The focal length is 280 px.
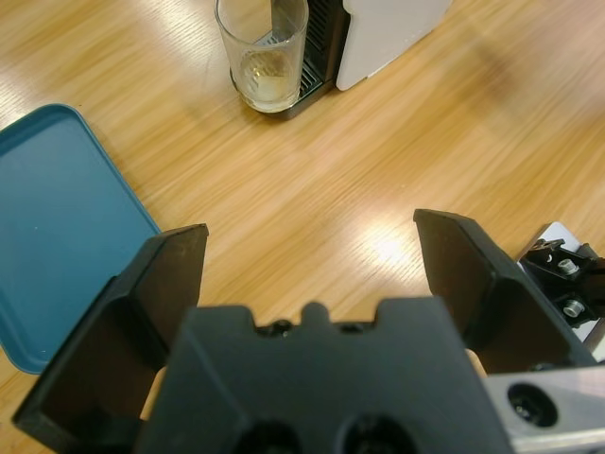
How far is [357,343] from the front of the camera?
50mm

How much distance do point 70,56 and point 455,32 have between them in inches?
18.36

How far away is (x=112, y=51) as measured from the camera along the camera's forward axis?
1.022ft

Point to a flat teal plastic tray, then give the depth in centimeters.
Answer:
(57, 228), 27.4 centimeters

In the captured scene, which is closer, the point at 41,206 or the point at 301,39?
the point at 301,39

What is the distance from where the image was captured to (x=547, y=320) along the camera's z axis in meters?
0.064

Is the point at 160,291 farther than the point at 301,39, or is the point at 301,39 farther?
the point at 301,39

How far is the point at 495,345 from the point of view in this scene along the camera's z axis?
0.079 meters

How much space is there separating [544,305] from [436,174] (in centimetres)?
28.8

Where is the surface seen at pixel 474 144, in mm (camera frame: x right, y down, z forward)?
(197, -120, 334)

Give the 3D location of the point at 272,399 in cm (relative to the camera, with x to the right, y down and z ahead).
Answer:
(-0.6, 2.4, 4.3)

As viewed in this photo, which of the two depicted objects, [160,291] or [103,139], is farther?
[103,139]

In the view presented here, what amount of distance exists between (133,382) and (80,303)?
25.3 cm

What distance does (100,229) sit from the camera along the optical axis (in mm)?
278

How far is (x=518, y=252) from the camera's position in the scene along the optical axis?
1.030ft

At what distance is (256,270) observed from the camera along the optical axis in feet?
0.938

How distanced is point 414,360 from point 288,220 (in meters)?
0.258

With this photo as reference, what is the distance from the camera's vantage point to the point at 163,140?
30.0cm
